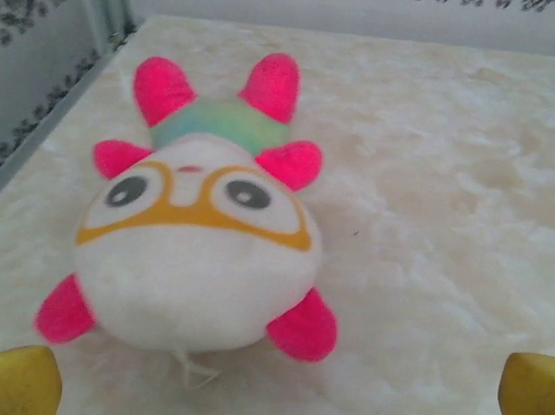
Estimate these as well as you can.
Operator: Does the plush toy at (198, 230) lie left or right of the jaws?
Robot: left
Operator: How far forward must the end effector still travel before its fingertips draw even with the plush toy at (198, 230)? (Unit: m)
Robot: 0.096 m
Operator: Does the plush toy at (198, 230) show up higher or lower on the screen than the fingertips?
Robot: higher
